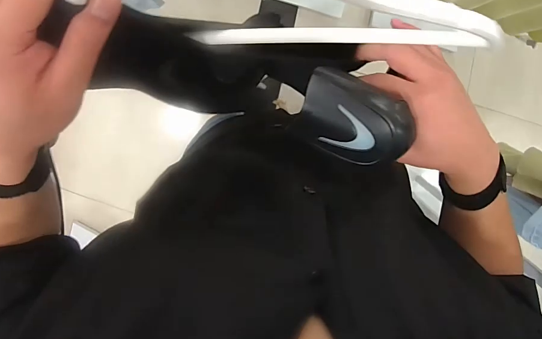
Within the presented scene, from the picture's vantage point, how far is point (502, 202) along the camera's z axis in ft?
1.13

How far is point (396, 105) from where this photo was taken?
0.906ft

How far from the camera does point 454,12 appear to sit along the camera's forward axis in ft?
0.54

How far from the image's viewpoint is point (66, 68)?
15.8 centimetres

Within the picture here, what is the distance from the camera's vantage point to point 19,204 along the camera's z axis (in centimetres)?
25.0

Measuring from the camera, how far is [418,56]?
286 mm

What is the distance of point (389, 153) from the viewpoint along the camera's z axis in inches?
11.16

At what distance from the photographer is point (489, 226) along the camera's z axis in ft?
1.10
